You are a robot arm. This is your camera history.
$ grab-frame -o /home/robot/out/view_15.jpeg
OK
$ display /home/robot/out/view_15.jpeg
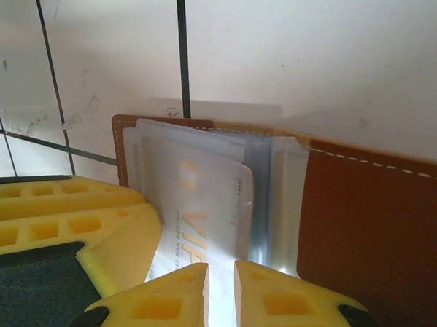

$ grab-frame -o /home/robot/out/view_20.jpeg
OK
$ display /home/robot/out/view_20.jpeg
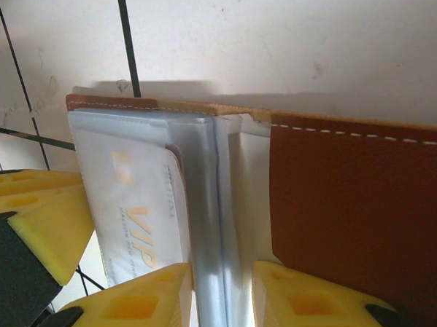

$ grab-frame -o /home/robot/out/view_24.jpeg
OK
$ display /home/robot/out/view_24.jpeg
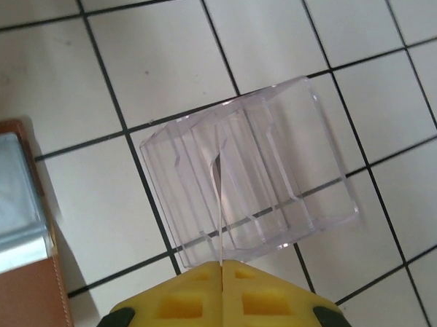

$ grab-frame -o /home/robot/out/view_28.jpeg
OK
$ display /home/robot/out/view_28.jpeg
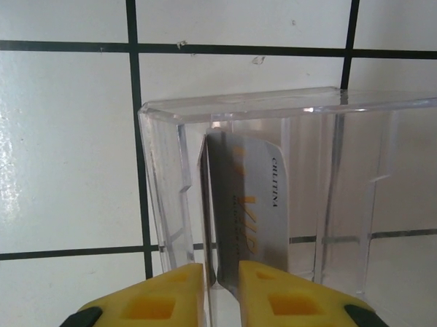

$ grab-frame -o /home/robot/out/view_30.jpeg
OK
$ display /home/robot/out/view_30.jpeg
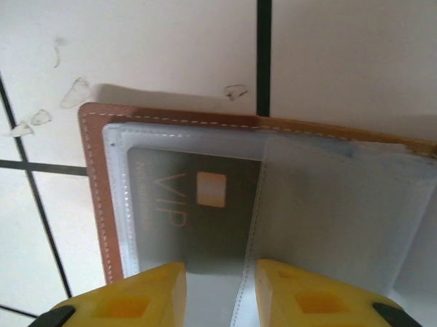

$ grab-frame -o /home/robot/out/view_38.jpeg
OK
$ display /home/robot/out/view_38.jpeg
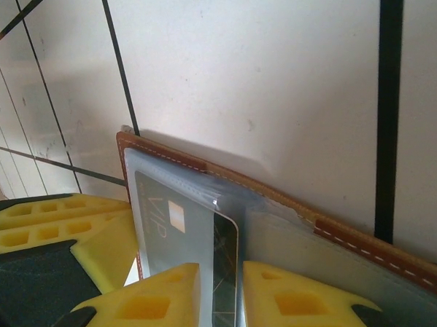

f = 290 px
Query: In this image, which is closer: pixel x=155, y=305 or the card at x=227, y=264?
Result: Pixel x=155, y=305.
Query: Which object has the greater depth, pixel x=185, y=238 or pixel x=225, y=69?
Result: Pixel x=185, y=238.
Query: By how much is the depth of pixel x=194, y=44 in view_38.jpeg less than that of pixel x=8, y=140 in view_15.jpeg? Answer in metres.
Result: 0.14 m.
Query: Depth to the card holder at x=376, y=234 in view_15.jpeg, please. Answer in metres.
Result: 0.07 m.
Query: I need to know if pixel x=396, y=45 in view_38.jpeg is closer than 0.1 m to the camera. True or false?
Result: True.
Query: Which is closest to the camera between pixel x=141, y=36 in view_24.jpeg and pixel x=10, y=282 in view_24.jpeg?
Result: Pixel x=10, y=282 in view_24.jpeg.
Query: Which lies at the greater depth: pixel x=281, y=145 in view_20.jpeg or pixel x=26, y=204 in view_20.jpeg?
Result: Pixel x=26, y=204 in view_20.jpeg.
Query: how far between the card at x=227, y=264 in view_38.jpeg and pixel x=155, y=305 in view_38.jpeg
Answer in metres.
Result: 0.03 m.
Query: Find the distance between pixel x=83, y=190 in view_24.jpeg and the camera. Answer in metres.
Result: 0.21 m.
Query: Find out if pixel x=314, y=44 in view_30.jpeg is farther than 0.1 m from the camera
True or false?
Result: False.
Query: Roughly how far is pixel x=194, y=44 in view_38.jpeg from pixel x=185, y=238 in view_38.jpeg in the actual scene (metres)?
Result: 0.07 m.
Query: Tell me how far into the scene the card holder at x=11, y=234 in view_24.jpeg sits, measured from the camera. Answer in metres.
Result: 0.18 m.
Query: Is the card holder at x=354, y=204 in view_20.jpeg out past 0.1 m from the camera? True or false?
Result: False.
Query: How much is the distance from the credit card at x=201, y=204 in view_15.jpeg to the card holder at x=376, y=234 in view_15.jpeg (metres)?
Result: 0.06 m.
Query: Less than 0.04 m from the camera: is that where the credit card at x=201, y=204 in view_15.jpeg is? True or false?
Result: False.
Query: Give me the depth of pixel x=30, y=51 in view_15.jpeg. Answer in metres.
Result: 0.17 m.
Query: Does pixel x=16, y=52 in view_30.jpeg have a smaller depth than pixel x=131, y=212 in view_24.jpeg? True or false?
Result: True.
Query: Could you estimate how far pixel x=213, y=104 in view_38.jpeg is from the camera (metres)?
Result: 0.09 m.
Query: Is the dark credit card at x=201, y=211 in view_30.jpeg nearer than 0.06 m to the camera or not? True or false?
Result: False.
